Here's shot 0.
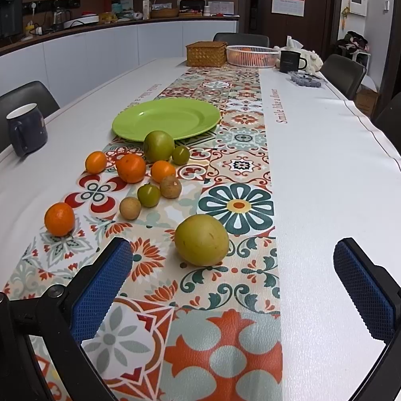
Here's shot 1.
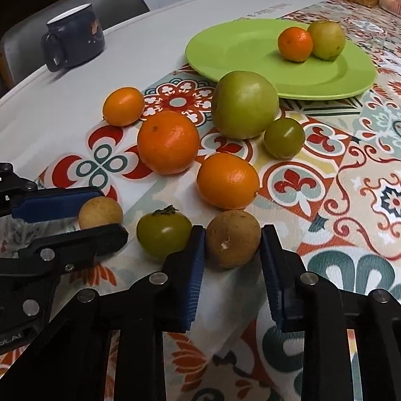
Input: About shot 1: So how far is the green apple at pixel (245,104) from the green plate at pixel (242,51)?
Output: Approximately 16.0 centimetres.
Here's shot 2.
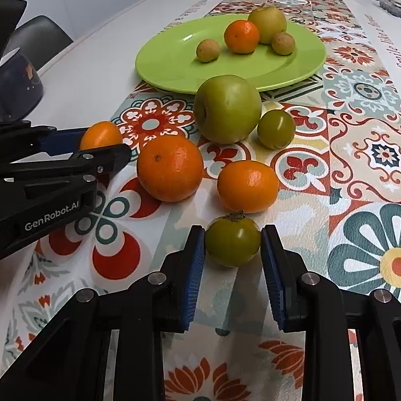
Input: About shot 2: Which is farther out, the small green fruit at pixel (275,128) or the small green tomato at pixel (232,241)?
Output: The small green fruit is deeper.
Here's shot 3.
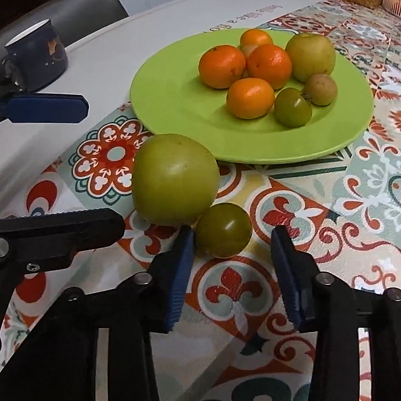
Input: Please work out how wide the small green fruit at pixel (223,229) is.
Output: I'd say 2.6 centimetres.
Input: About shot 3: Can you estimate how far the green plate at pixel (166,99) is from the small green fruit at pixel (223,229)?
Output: That's roughly 12.9 centimetres.
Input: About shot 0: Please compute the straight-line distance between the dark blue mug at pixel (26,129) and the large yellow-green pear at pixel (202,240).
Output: About 42.7 centimetres, straight-line.
